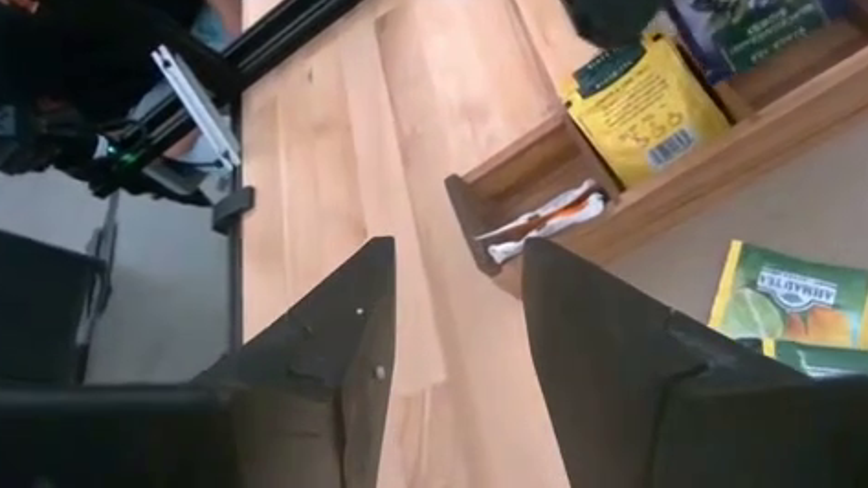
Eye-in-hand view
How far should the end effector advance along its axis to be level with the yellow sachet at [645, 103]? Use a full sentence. For the fingertips to be even with the yellow sachet at [645, 103], the arm must advance 9.0 in.
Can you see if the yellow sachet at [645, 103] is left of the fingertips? no
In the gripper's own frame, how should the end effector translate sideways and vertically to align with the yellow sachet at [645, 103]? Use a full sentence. In the gripper's frame, pointing the fingers straight at the yellow sachet at [645, 103] calls for a shift of 4.8 in right and 1.2 in down.
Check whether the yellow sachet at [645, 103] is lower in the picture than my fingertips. No.
